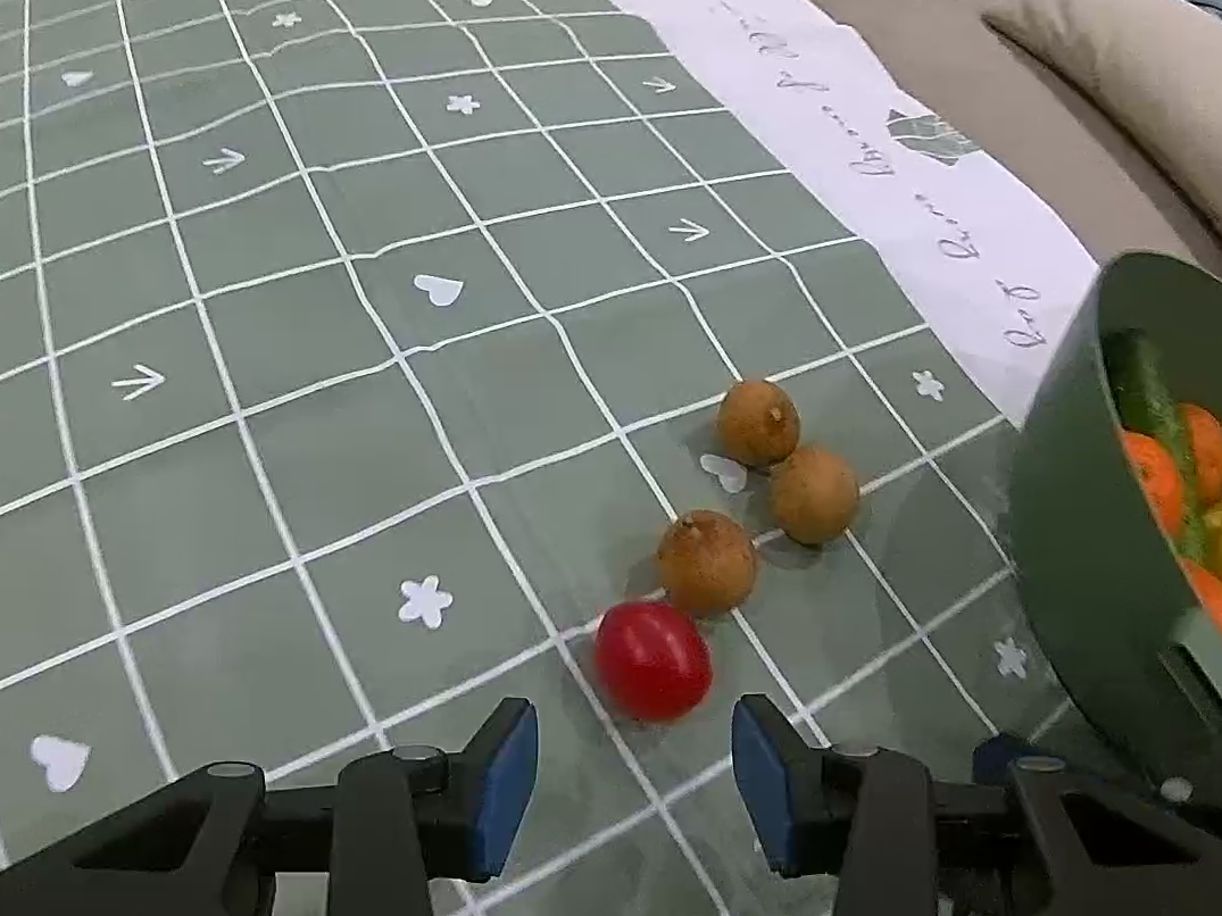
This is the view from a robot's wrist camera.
Suppose the image were accidentally flipped top-to-bottom. On which side of centre would the cucumber then be, left or right?
Options: right | left
=> right
If you cut the picture in two and binned the half without the cucumber, which half, right or left, did you bin?
Options: right | left
=> left
If a gradient fades the image to black at its top edge, which of the cucumber or the red fruit at (651, 656) would be dimmed more?
Options: the cucumber | the red fruit
=> the cucumber
